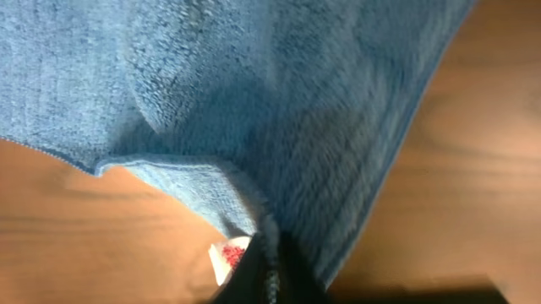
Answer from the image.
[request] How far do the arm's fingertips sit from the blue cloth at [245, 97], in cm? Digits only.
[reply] 8.9
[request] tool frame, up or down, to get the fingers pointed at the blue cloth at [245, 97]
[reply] up
